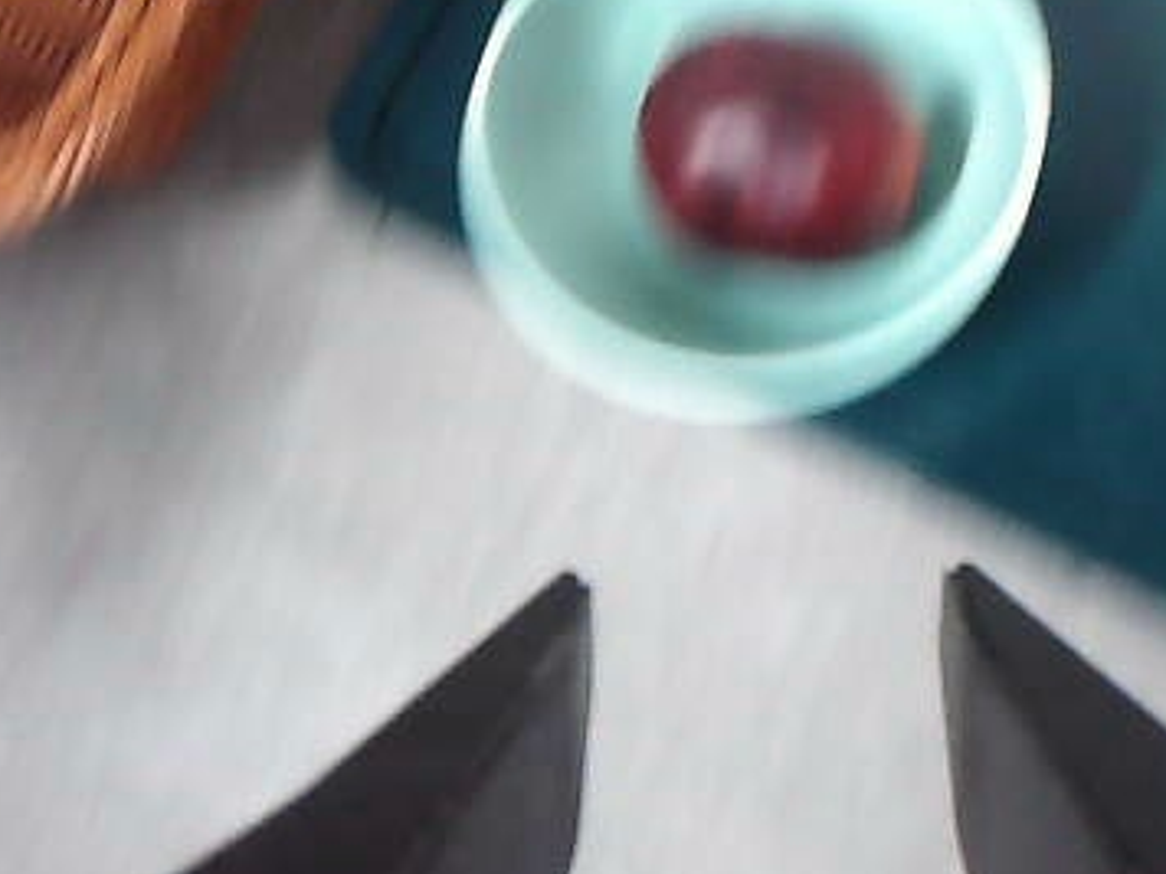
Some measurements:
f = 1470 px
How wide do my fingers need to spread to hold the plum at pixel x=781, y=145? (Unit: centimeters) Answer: 6.0cm
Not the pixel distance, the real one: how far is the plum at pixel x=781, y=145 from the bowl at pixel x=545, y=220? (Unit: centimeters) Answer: 5.9cm
